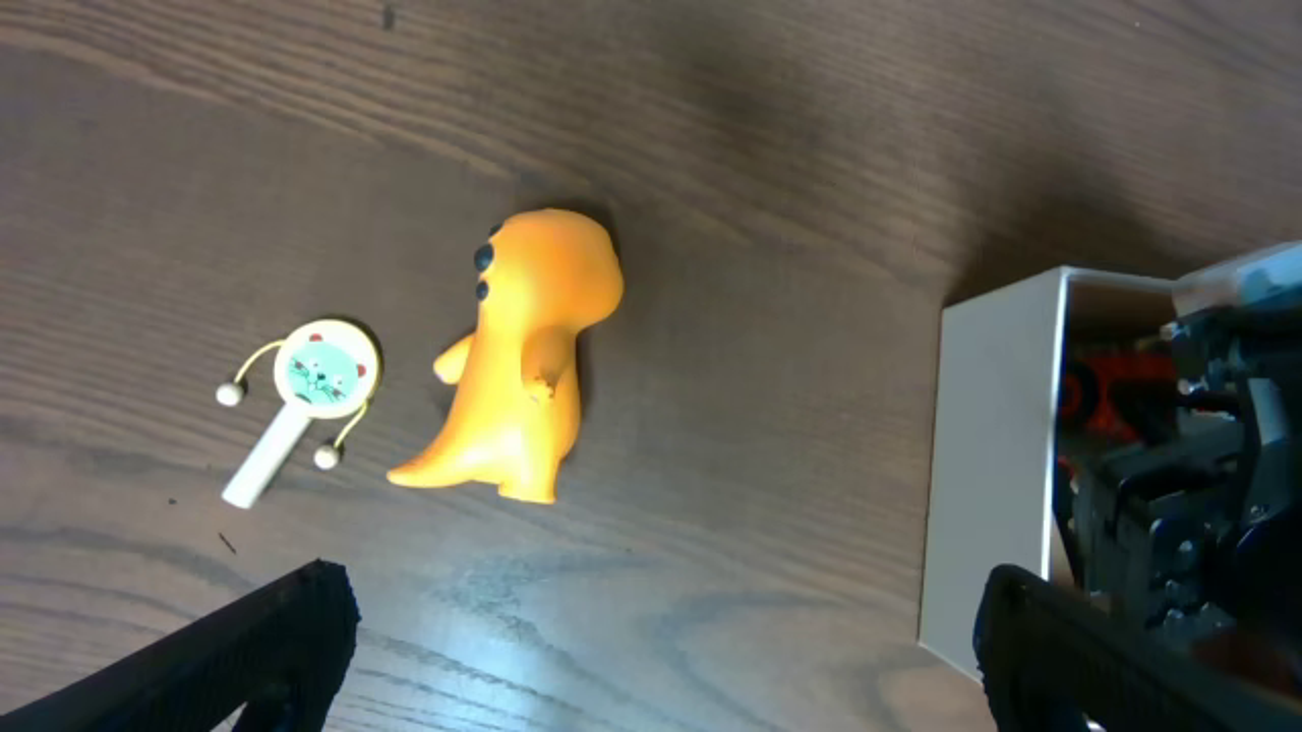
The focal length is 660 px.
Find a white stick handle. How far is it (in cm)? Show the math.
Pixel: (287, 428)
Edge pixels: (233, 503), (300, 411)
Size in pixels = √((300 − 233)² + (503 − 411)²) = 114 px
Actual size ≈ 5.5 cm
Distance from the camera = focal length × actual size ÷ size in pixels = 660 × 5.5 ÷ 114 = 31.8 cm
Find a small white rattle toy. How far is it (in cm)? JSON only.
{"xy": [328, 358], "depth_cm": 33.5}
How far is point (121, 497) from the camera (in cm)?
32.7
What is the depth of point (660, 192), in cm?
36.8
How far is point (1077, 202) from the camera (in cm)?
39.1
